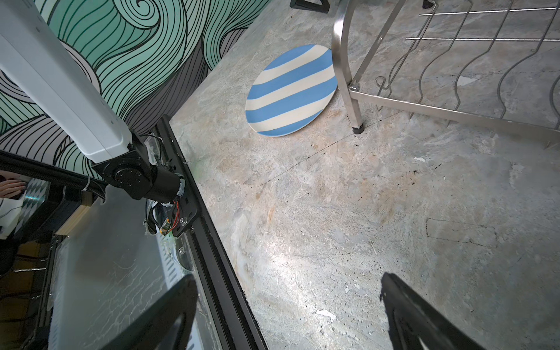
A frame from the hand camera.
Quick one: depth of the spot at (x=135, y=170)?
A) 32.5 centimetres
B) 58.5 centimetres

A) 32.5 centimetres

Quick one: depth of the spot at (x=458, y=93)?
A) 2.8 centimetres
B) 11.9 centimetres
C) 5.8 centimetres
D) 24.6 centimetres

D) 24.6 centimetres

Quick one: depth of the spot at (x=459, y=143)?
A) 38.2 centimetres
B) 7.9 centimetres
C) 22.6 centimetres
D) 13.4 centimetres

C) 22.6 centimetres

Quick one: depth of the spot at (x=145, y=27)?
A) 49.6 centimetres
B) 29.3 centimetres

A) 49.6 centimetres

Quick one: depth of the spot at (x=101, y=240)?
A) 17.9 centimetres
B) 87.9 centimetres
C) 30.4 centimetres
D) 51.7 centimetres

D) 51.7 centimetres

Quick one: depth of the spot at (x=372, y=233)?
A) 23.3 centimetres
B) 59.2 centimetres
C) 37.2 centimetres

A) 23.3 centimetres

